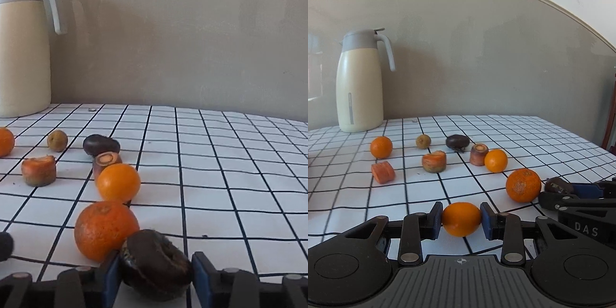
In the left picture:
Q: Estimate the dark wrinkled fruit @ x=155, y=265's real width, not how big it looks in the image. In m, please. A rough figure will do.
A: 0.04 m
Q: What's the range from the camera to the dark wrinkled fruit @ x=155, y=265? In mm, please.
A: 127 mm
